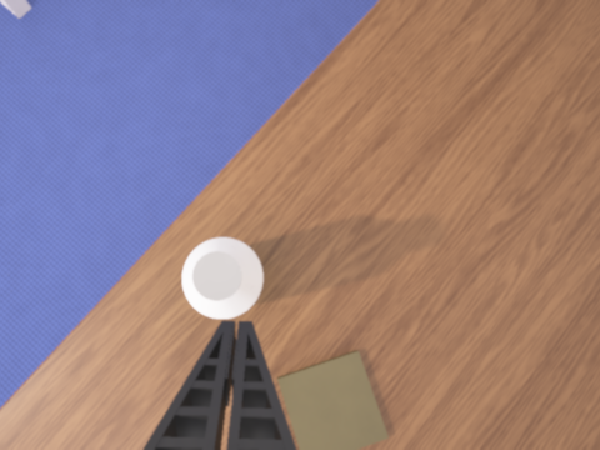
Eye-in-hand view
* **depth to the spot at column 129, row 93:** 125.8cm
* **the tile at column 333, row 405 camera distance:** 37.4cm
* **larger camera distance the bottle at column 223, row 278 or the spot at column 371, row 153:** the spot at column 371, row 153
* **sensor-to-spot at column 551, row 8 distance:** 47.7cm
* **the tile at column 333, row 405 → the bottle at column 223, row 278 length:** 21.0cm
